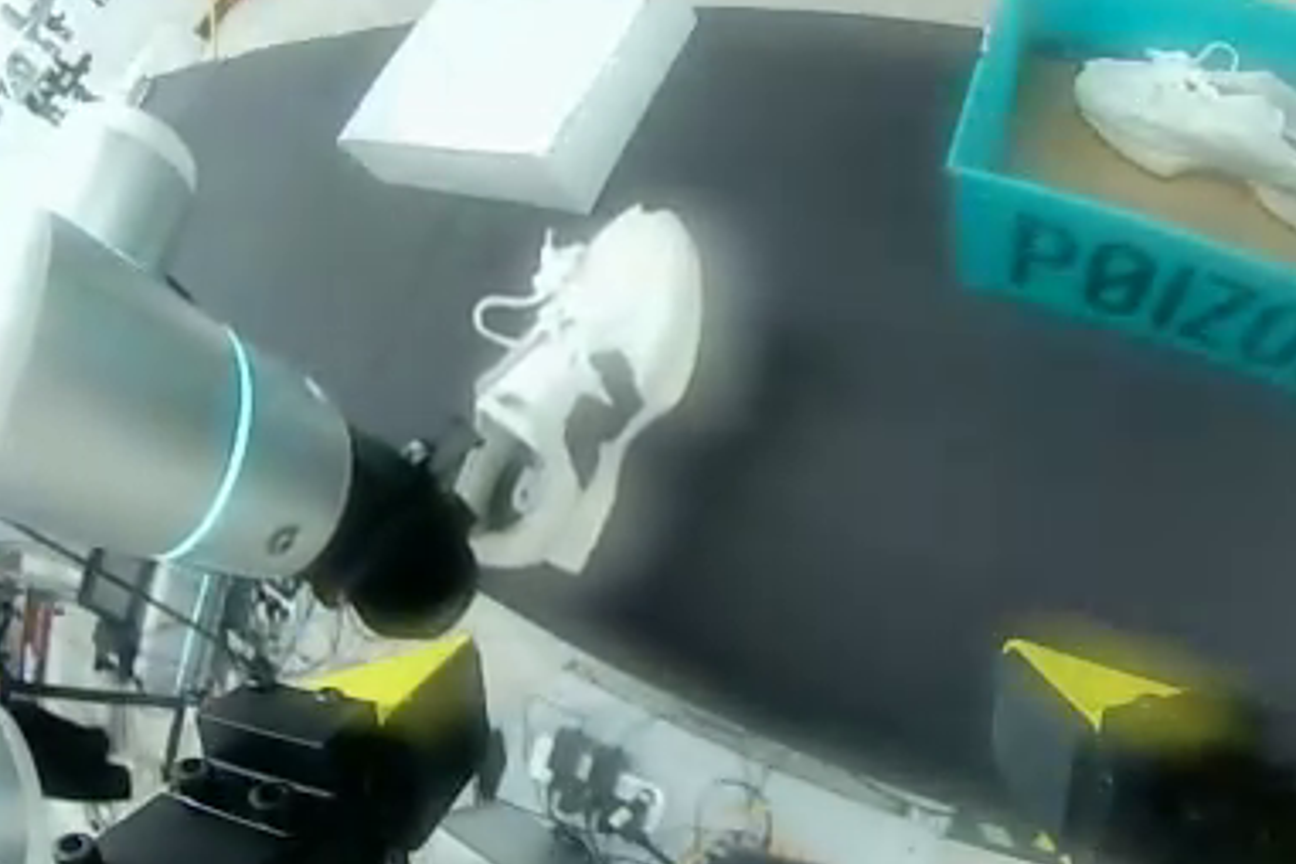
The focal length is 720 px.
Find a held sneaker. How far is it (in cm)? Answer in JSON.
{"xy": [576, 386], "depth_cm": 46.5}
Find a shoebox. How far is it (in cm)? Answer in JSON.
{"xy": [1182, 267], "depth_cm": 41.8}
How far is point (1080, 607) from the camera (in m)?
0.479
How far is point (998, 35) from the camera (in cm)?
50.6
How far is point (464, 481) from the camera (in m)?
0.417
